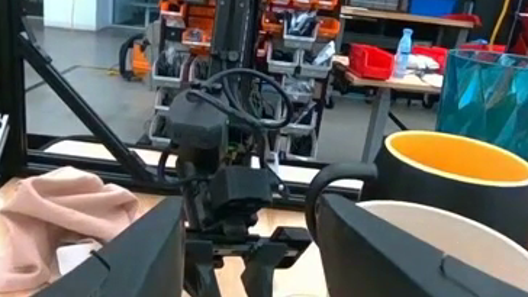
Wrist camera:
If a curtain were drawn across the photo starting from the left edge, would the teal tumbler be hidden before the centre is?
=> no
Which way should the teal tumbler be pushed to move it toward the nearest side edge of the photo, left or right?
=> right
